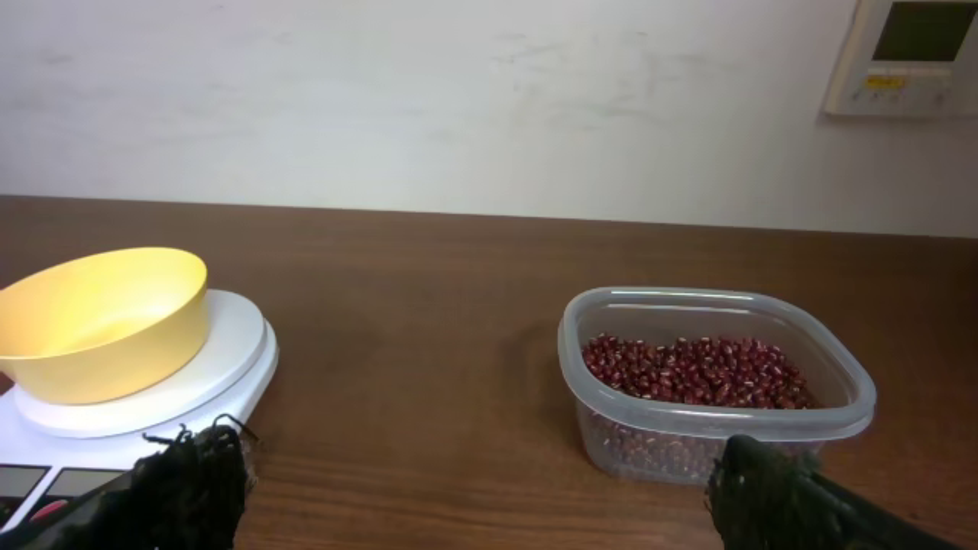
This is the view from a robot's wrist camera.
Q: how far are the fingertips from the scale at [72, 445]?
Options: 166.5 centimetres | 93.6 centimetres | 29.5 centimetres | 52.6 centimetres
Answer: 29.5 centimetres
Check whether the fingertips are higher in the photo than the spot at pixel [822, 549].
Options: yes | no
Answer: yes
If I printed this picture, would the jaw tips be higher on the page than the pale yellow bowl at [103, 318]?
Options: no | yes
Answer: no
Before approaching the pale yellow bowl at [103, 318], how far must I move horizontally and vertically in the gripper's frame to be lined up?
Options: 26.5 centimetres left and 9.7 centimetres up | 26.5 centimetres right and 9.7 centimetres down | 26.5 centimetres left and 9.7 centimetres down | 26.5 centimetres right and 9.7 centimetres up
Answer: 26.5 centimetres left and 9.7 centimetres down
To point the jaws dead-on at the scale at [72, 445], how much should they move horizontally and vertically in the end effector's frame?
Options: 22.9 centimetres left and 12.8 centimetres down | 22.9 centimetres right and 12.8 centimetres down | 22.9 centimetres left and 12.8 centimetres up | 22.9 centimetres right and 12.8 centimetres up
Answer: 22.9 centimetres left and 12.8 centimetres down
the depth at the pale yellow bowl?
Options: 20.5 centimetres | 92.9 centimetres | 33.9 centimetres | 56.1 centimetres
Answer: 33.9 centimetres
